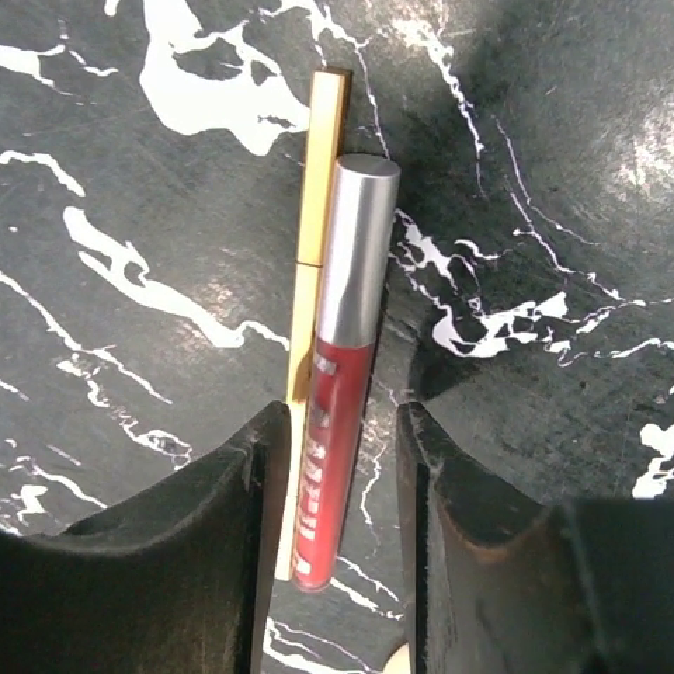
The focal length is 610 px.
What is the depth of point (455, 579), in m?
0.058
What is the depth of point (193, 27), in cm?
11.9
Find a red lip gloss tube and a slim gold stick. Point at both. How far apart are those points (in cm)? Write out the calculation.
Red lip gloss tube: pixel (360, 211), depth ≈ 12.0 cm
Slim gold stick: pixel (332, 80), depth ≈ 11.5 cm
Offset across the image ≈ 2.5 cm
Depth offset = 12.0 - 11.5 = 0.5 cm
Distance = √(offset across the image² + depth offset²) = √(2.5² + 0.5²) = 2.5 cm
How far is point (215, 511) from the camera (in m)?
0.080
